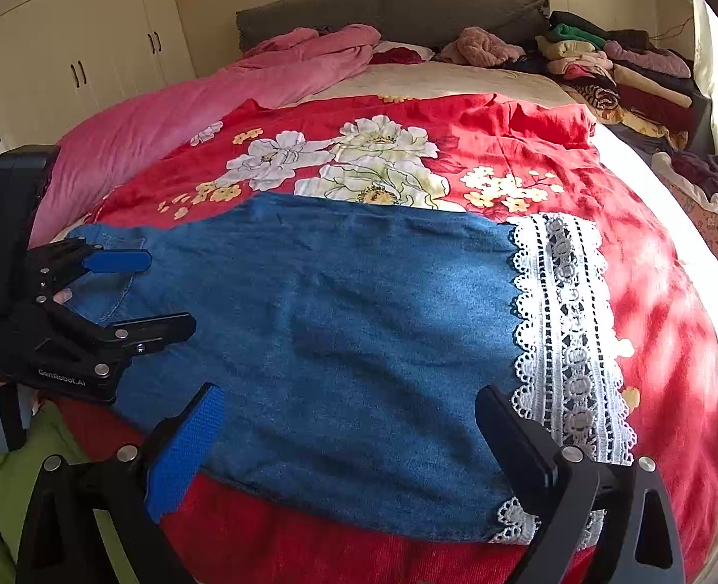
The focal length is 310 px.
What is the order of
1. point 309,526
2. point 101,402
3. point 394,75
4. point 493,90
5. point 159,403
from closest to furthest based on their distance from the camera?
point 101,402, point 309,526, point 159,403, point 493,90, point 394,75

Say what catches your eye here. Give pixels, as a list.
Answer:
- white lace cuff band (575, 340)

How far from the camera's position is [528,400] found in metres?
0.130

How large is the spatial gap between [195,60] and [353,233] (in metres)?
3.110

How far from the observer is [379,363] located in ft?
0.519

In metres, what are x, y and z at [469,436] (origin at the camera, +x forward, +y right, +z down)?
(0.128, 0.052, 0.067)

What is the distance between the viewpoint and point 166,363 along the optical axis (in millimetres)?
174

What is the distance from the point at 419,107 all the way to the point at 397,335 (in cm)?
39.5

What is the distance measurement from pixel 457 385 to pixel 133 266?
248 mm

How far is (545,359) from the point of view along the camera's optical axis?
140 millimetres

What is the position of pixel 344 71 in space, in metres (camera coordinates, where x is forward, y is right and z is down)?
(0.963, -0.050, -0.836)

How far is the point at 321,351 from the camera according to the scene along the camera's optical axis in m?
0.168

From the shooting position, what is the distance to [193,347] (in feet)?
0.587

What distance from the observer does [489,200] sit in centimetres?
27.0

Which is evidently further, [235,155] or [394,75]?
[394,75]

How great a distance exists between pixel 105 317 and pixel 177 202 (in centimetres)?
20.6

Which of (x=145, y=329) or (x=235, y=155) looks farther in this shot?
(x=235, y=155)

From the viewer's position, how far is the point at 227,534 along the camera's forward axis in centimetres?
11.4
